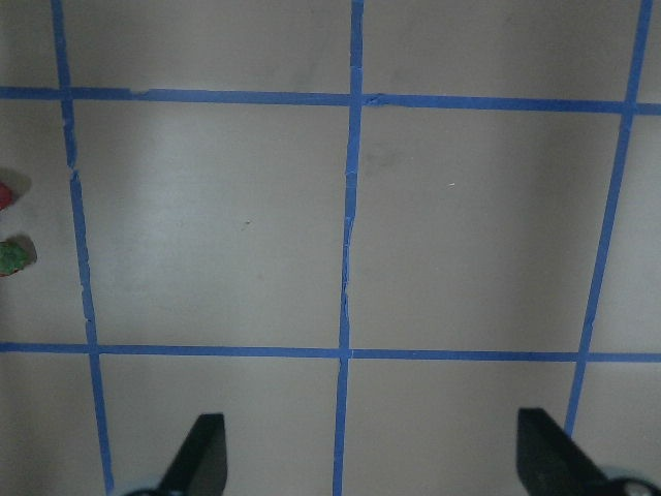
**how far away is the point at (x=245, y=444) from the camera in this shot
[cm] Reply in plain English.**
The distance from the camera to the point at (x=245, y=444) is 49.8 cm.

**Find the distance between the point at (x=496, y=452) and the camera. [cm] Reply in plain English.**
The distance between the camera and the point at (x=496, y=452) comes out to 50.6 cm.

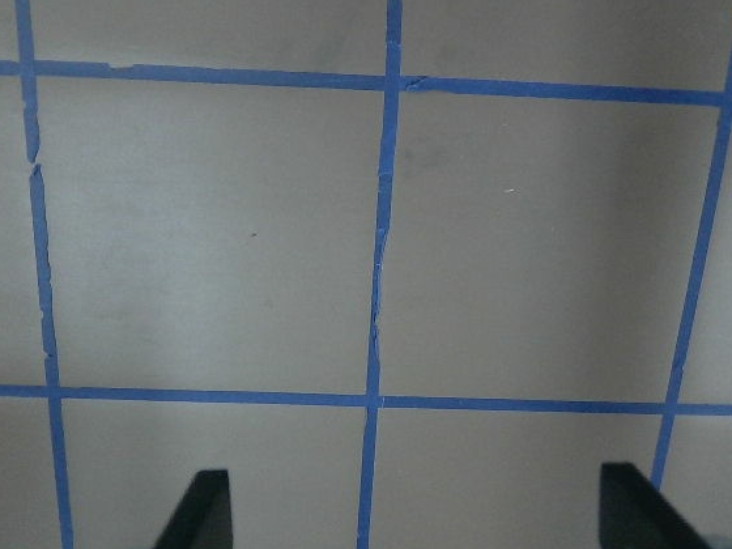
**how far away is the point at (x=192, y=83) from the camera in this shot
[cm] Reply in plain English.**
The distance from the camera to the point at (x=192, y=83) is 40.7 cm.

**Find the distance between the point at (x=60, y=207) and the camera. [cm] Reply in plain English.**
The distance between the camera and the point at (x=60, y=207) comes out to 42.6 cm.

